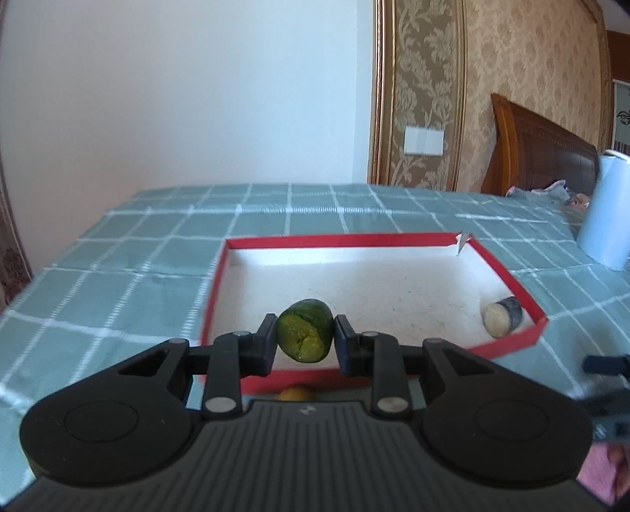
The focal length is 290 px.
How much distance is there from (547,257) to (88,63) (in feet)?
3.939

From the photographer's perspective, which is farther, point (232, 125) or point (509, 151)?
point (509, 151)

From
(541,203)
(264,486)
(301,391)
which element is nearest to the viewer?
(264,486)

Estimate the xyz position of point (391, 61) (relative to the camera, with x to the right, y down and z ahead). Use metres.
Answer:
(0.254, -0.569, 0.729)

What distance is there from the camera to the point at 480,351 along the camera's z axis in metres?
0.200

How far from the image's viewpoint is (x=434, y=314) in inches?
10.90

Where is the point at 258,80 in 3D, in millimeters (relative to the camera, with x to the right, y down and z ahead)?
(-140, -490, 742)

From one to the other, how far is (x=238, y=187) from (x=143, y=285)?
390 mm

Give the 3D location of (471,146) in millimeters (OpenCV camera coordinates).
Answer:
(686, -432, 1033)

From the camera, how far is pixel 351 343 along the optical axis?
106mm

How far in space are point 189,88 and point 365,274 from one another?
0.721m

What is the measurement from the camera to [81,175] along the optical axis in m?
0.674

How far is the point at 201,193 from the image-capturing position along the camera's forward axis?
24.23 inches

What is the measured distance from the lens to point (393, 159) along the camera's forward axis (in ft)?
2.917

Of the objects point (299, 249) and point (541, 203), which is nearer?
point (299, 249)

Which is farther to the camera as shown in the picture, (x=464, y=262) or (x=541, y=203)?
(x=541, y=203)

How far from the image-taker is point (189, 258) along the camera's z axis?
14.42 inches

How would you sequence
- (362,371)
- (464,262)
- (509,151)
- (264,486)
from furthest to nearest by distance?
(509,151) → (464,262) → (362,371) → (264,486)

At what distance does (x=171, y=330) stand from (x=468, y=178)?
1.245 meters

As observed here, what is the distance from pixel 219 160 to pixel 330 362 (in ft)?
2.438

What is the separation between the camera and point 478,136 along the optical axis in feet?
3.367

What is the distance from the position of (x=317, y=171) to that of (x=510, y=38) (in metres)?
1.187

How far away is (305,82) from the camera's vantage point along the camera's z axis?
78.5 cm
